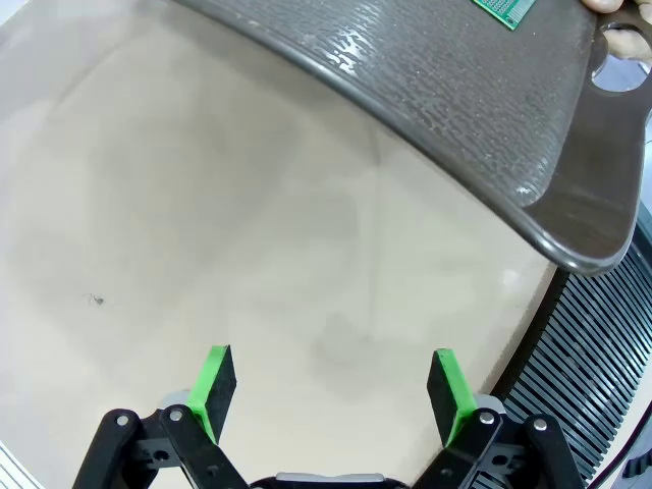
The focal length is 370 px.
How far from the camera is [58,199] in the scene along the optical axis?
0.802 feet

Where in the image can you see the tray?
[458,92]

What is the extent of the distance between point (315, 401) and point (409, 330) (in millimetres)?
90

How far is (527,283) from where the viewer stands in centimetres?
29.8

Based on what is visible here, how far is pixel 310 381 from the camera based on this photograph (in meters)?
0.256

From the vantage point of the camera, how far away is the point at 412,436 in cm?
26.1

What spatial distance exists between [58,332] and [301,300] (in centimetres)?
19.9

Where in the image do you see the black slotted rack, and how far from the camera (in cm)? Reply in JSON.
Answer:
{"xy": [591, 368], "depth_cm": 27.6}

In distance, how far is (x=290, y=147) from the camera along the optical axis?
0.282 metres

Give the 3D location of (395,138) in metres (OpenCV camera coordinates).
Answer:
(0.059, -0.099, 0.297)

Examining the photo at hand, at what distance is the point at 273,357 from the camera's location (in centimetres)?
25.5

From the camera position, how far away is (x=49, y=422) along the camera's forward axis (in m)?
0.215

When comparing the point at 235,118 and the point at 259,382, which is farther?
the point at 235,118

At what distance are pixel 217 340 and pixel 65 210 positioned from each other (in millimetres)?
167

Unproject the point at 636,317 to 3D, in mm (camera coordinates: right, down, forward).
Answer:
(342, 70, 293)

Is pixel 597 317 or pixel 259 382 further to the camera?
pixel 597 317

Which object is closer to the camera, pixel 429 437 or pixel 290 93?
pixel 429 437

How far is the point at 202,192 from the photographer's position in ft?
0.870

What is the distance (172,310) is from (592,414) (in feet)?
1.306
